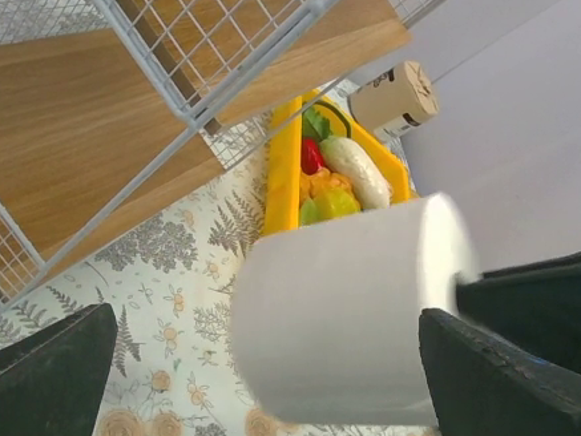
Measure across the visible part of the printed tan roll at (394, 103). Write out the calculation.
Real size ≈ 10.3 cm
Edge pixels: (379, 77), (410, 130)
Apparent size = √((410 − 379)² + (130 − 77)²) = 61 px
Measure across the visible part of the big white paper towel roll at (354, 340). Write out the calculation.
Real size ≈ 10.0 cm
Edge pixels: (354, 216), (354, 423)
Apparent size = 423 − 216 = 207 px
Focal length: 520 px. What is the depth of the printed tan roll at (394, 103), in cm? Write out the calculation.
Depth = focal length × real size / apparent size = 520 × 10.3 / 61 = 87.8 cm
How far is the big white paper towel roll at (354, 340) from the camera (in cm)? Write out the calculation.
Depth = focal length × real size / apparent size = 520 × 10.0 / 207 = 25.1 cm
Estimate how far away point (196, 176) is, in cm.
54.9
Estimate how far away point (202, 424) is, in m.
0.45
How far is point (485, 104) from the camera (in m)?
0.96
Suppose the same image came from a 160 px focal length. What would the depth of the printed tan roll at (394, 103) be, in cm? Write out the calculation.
Depth = focal length × real size / apparent size = 160 × 10.3 / 61 = 27.0 cm
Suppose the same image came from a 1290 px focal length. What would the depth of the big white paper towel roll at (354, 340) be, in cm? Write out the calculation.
Depth = focal length × real size / apparent size = 1290 × 10.0 / 207 = 62.3 cm
